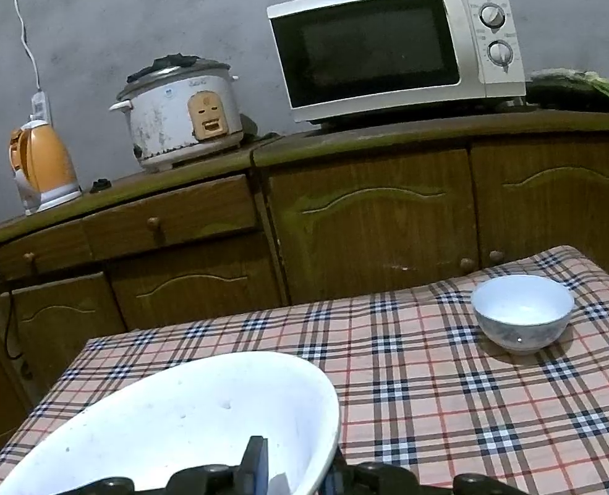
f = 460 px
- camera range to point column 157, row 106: 98.0 cm
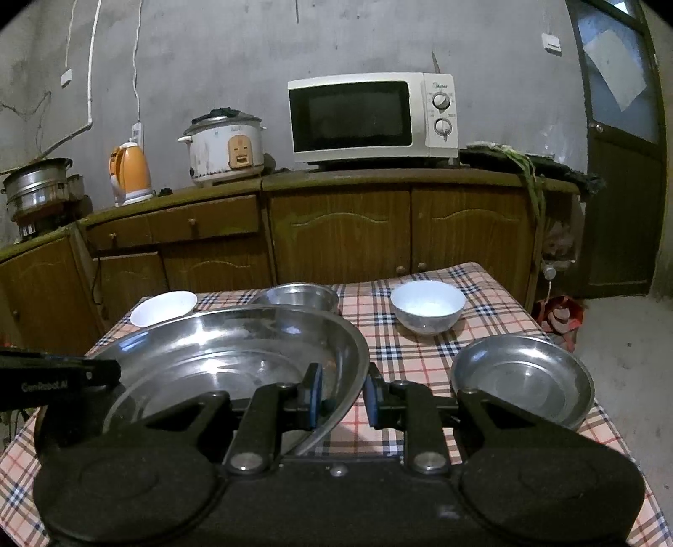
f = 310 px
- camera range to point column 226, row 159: 90.0 cm
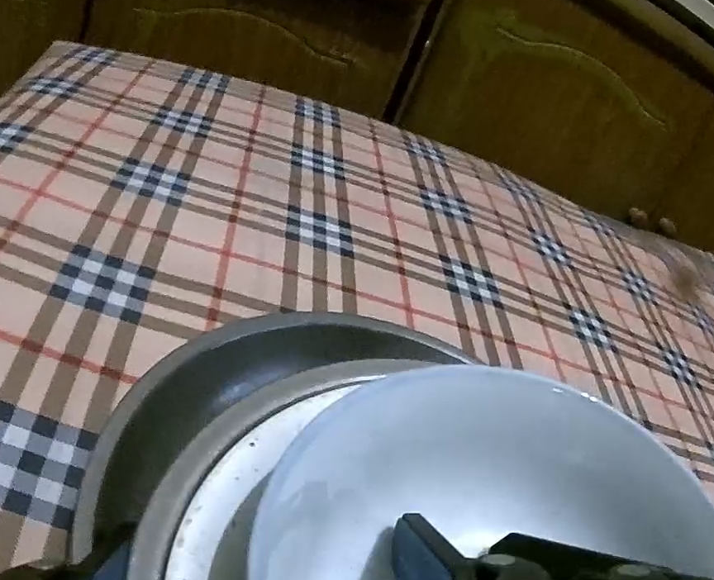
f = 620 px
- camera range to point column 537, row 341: 37.2 cm
